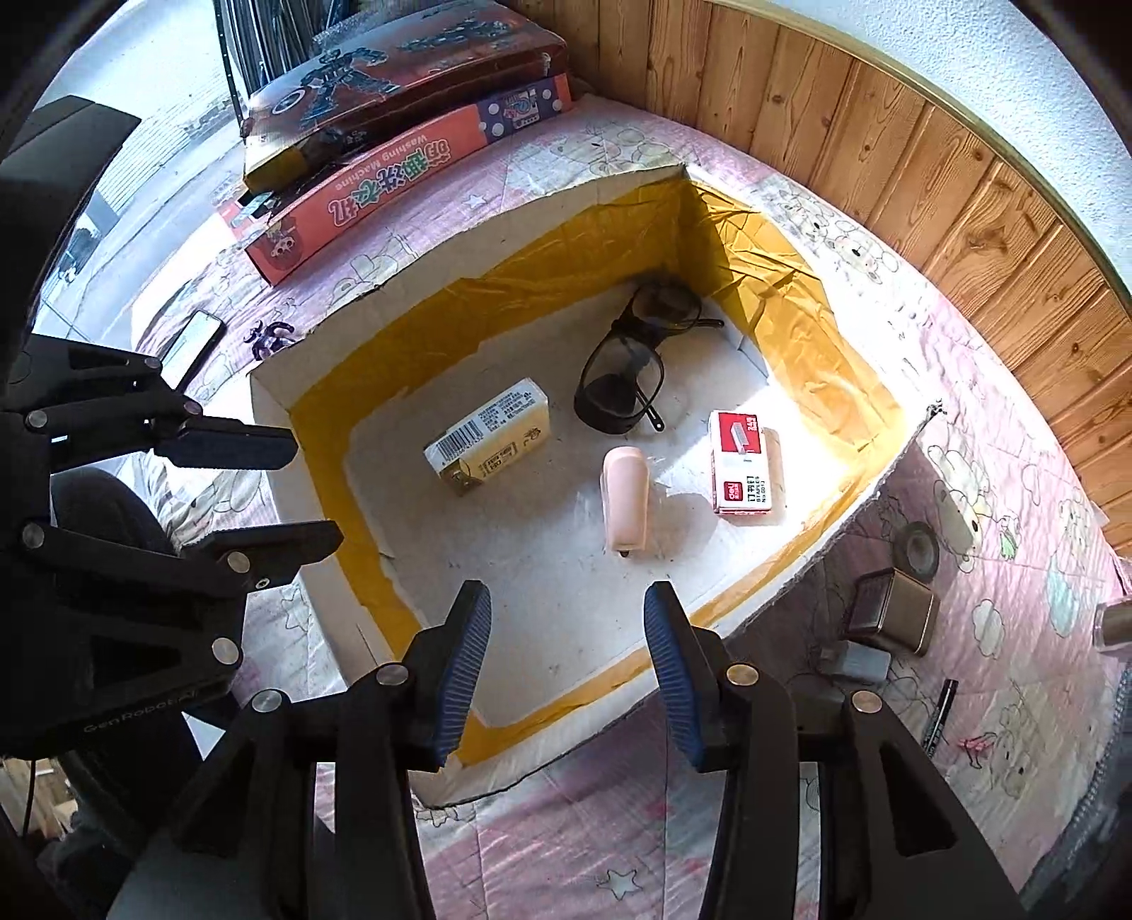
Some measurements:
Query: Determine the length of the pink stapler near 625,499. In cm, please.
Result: Probably 6.4 centimetres.
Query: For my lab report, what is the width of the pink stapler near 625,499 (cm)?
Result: Around 2.7 centimetres across.
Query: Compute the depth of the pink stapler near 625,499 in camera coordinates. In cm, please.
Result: Depth: 24.5 centimetres.
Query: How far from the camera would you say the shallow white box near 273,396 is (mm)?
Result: About 196 millimetres.
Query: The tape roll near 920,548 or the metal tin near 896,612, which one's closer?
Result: Looks like the metal tin.
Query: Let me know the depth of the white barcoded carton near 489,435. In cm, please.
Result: 23.6 centimetres from the camera.
